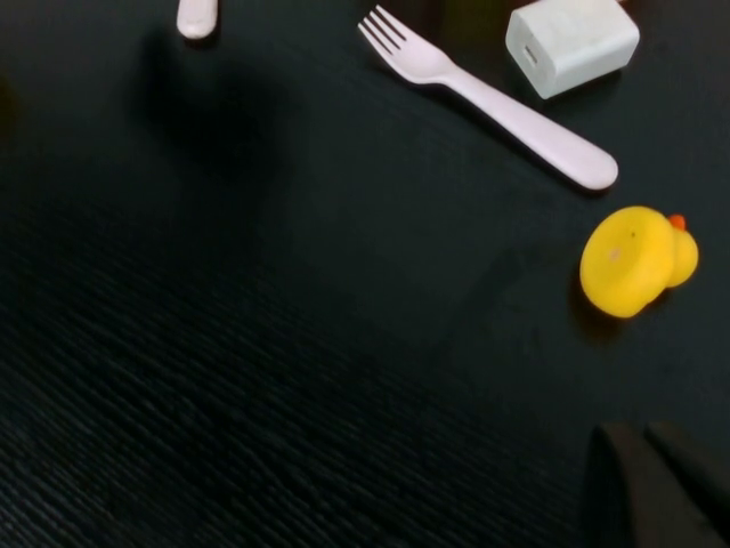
<question>Does a 90 millimetres opening suffice to grasp the yellow rubber duck across its width?</question>
<answer>yes</answer>
<question>If you measured from the camera, would the fork located at 414,57 or the yellow rubber duck be closer?</question>
<answer>yellow rubber duck</answer>
<question>Q: distance between the fork located at 414,57 and the yellow rubber duck located at 642,251? Answer in mm.</question>
<answer>166</answer>
